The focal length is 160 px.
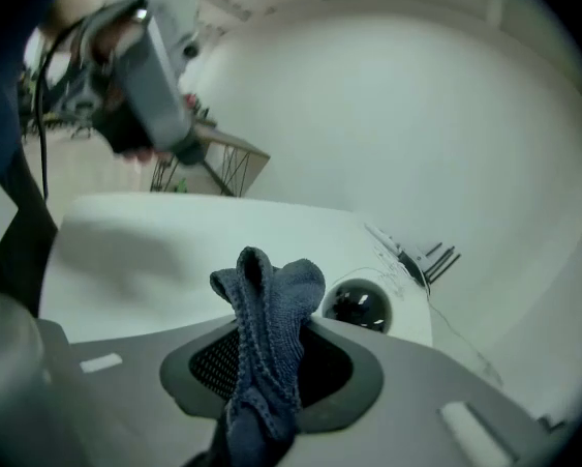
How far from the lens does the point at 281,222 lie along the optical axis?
15.49 inches

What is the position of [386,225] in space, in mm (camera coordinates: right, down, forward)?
(593, -53, 907)

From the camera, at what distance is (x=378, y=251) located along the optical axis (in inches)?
24.73

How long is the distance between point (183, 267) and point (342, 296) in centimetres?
18.3

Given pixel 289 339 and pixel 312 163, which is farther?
pixel 312 163

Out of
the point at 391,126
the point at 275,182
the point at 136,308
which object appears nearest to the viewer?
the point at 136,308

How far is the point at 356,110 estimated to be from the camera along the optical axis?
90.7 centimetres

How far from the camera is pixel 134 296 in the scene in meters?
0.107

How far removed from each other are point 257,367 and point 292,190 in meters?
1.330

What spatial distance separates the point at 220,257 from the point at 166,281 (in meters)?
0.083

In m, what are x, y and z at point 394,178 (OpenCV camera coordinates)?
(0.630, -0.332, 0.845)

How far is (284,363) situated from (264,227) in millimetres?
286

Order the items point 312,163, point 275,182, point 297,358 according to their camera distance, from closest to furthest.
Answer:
1. point 297,358
2. point 312,163
3. point 275,182

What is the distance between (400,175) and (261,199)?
3.975 ft

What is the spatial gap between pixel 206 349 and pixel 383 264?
603 mm

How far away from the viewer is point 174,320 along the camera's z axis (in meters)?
0.117

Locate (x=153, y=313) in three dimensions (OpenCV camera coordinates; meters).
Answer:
(-0.133, 0.078, 0.109)

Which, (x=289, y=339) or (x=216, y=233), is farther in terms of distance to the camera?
(x=216, y=233)

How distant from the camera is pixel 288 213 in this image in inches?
18.03

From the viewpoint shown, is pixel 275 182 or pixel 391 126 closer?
pixel 391 126

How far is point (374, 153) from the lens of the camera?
2.930ft

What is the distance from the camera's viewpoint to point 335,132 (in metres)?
1.030

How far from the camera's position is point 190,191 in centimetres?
167.4
